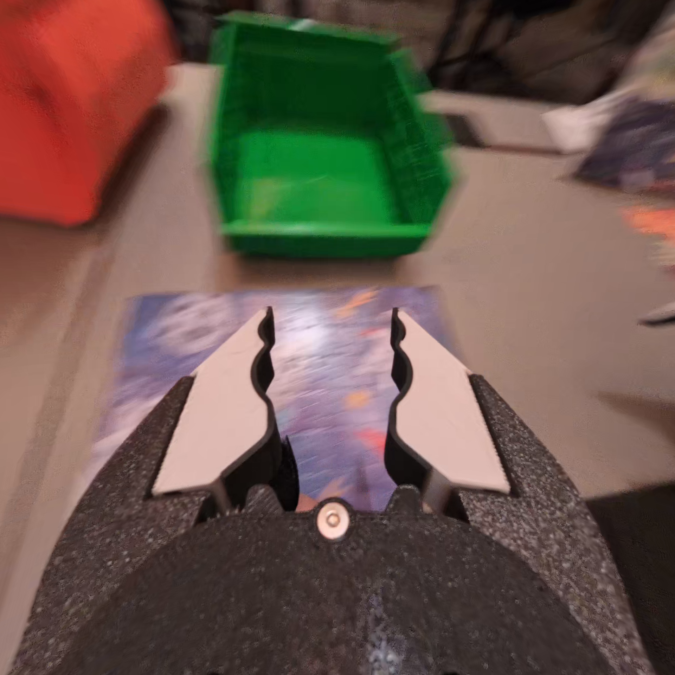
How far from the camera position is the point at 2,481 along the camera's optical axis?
0.187 m

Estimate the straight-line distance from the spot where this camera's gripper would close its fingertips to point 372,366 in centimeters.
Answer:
12.1

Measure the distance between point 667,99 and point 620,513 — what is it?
546mm

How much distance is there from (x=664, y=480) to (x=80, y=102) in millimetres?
595

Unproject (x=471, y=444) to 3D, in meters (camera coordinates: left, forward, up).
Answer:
(-0.033, 0.070, -0.026)

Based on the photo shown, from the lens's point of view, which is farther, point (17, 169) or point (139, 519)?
point (17, 169)

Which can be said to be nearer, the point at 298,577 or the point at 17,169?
the point at 298,577

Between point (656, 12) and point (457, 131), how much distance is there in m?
3.990

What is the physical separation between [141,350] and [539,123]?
0.762m

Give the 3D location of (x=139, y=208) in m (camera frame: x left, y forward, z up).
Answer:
(0.218, 0.311, 0.142)

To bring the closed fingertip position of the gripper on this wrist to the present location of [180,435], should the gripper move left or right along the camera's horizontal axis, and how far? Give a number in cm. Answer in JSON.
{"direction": "left", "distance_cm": 4.0}

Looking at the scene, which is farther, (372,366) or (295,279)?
(295,279)

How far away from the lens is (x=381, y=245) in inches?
11.28

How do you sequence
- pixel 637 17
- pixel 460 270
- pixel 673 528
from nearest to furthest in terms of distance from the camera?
pixel 673 528
pixel 460 270
pixel 637 17

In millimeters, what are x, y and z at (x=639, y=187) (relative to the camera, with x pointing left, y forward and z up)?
(-510, 478, 252)

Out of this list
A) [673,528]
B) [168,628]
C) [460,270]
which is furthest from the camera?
[460,270]

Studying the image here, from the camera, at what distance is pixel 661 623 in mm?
189

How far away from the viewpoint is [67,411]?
212mm

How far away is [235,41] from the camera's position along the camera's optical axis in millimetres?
334

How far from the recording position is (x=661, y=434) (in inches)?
10.92

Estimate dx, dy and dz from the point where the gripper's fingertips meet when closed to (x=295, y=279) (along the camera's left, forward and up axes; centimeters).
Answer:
(4.4, 14.5, 4.6)

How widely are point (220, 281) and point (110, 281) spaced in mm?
98

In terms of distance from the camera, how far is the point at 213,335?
25.3 cm

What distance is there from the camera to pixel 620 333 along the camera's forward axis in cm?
32.9

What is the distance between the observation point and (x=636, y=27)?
8.432 ft

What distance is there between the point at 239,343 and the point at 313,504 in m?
0.157

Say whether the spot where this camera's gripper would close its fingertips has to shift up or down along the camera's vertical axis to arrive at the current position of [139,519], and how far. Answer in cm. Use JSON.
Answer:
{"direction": "down", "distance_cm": 5.0}
